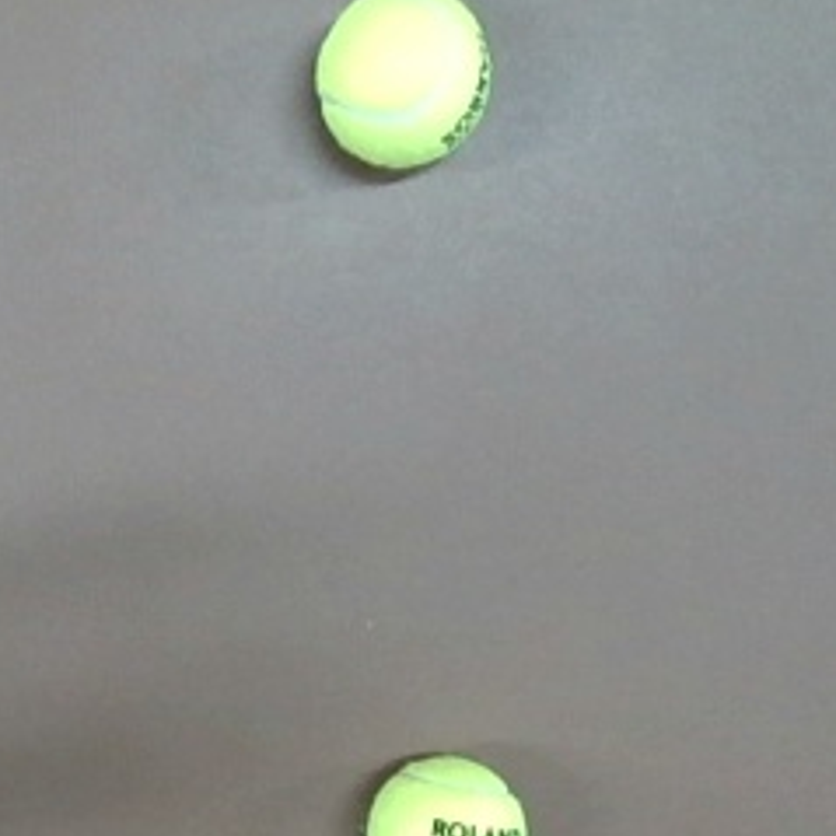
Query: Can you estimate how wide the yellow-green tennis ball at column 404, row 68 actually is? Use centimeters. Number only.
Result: 6.7
